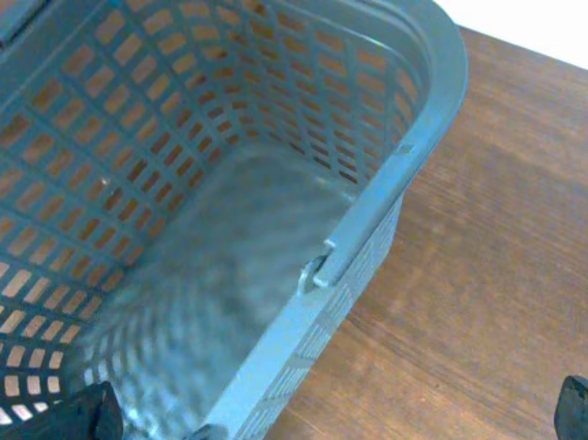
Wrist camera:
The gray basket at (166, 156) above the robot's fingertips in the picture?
Yes.
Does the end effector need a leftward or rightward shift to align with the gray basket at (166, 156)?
The gray basket at (166, 156)? left.
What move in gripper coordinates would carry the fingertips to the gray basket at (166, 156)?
It's 18.3 cm to the left, 4.6 cm down and 38.4 cm forward in the gripper's frame.
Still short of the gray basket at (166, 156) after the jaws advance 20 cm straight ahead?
Yes.
